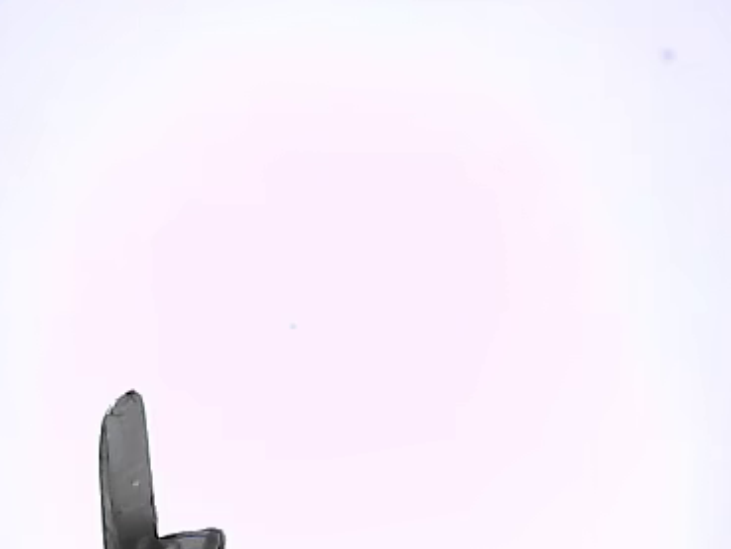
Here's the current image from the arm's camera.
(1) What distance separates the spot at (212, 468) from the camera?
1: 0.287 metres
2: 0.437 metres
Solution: 1
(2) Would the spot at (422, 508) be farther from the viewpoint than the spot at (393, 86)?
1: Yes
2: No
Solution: 2
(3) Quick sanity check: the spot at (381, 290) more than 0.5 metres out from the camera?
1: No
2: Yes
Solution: 1
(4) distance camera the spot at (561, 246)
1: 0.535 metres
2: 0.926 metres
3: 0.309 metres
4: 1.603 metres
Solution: 3
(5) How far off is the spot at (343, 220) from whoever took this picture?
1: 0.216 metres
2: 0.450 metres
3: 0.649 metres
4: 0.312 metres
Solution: 4
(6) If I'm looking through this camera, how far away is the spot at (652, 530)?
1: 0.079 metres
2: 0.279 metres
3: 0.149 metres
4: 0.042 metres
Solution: 2
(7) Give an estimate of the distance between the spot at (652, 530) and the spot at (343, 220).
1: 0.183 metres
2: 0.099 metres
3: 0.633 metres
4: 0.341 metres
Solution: 2
